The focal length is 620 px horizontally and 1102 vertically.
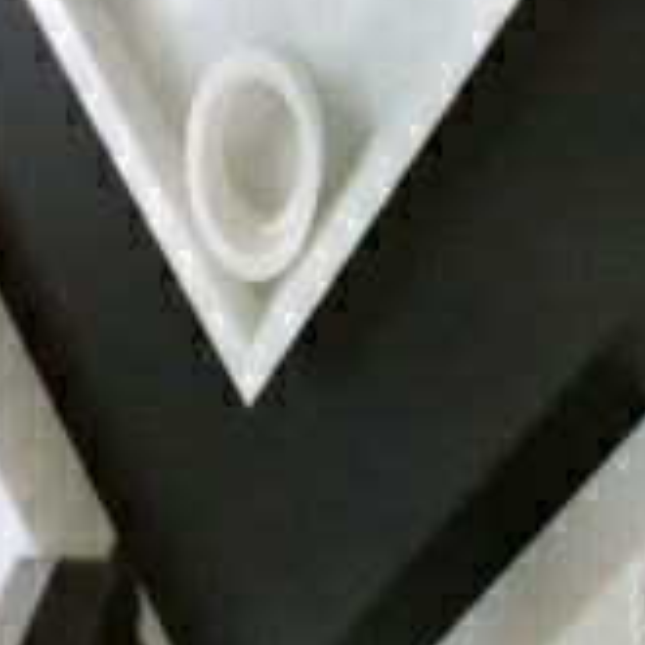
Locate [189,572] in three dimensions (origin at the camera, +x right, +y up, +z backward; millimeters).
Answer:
(-42, -44, -200)

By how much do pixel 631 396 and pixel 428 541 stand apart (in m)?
0.07

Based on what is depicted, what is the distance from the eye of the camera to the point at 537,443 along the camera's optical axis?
7.34 inches

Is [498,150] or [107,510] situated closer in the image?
[498,150]

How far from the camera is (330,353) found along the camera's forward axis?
0.611 feet

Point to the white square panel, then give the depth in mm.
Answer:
(381, 1), 168 mm

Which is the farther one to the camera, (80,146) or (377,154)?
(80,146)

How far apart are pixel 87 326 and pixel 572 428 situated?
0.482ft

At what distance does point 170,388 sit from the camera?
191mm

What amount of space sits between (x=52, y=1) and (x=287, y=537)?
4.25 inches

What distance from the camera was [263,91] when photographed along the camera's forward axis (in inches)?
6.87

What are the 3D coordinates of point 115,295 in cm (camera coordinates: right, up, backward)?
(-6.1, 0.5, -18.7)

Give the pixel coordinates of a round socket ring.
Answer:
(256,158)

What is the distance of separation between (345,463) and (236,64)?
7.8 cm

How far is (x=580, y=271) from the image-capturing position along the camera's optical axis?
0.18 metres

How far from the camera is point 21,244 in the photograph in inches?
7.33

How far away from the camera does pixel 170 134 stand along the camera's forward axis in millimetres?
175

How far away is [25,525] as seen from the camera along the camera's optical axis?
6.90 inches

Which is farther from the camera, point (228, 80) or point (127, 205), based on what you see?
point (127, 205)
